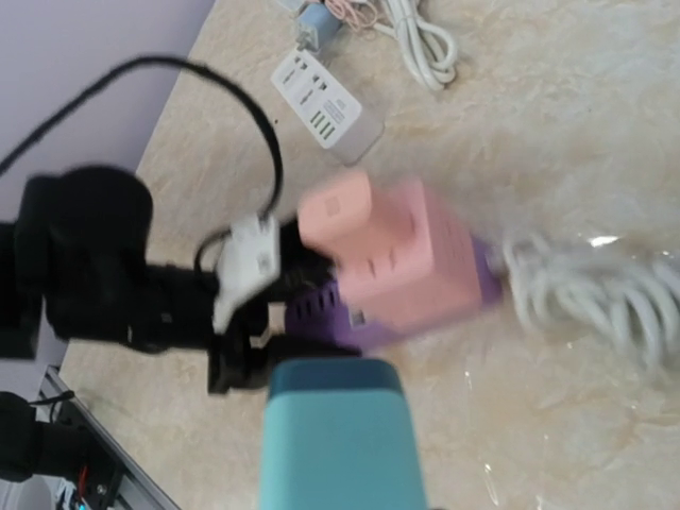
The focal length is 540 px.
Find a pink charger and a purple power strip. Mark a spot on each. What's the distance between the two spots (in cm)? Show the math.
Pink charger: at (411, 265), depth ≈ 26.8 cm
Purple power strip: at (315, 316), depth ≈ 38.5 cm
Offset in the image plane ≈ 6.5 cm
Depth offset = 38.5 − 26.8 = 11.7 cm
Straight-line distance = √(offset in the image plane² + depth offset²) = √(6.5² + 11.7²) = 13.4 cm
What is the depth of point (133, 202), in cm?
27.3
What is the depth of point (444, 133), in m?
0.407
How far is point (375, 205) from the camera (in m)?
0.249
